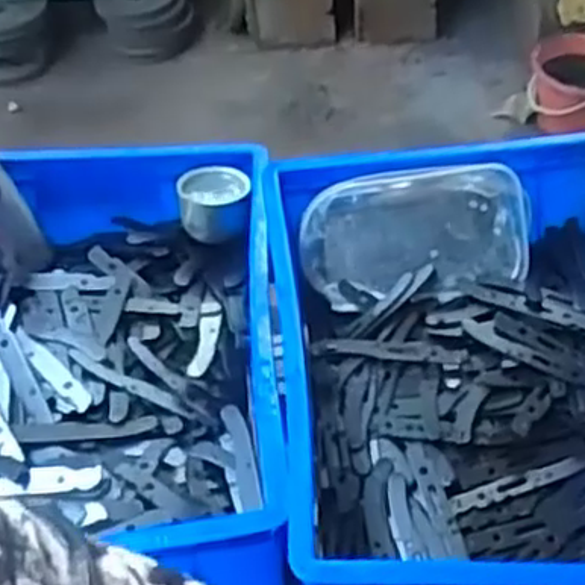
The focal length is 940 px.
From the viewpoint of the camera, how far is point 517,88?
2141 mm

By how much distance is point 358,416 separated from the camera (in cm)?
72.0

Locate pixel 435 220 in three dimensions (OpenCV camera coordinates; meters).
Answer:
(0.123, -0.062, 0.795)

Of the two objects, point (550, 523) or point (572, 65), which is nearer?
point (550, 523)

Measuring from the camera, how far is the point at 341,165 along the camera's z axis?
79.6 centimetres

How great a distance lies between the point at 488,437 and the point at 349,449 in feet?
0.35

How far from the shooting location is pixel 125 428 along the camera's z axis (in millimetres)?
692

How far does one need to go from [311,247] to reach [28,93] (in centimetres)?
169.1

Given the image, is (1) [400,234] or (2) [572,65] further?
(2) [572,65]

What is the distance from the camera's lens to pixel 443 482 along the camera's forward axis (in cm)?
68.7

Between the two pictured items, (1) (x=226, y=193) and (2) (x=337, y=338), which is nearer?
(2) (x=337, y=338)

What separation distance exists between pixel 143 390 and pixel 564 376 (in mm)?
324

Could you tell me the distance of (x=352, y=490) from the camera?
26.82 inches

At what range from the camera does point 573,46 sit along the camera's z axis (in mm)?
2019

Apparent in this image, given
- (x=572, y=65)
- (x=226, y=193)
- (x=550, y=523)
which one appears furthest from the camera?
(x=572, y=65)

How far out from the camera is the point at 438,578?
1.718ft

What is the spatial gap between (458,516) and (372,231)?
0.25m

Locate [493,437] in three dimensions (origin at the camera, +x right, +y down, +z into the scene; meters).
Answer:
(0.152, 0.109, 0.705)

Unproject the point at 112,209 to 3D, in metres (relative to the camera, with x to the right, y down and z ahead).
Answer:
(-0.163, -0.076, 0.872)

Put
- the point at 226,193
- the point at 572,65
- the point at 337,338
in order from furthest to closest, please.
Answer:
the point at 572,65
the point at 226,193
the point at 337,338

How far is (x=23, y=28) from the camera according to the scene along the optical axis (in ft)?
7.19

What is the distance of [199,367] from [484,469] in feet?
0.75

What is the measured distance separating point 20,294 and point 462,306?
0.36 meters
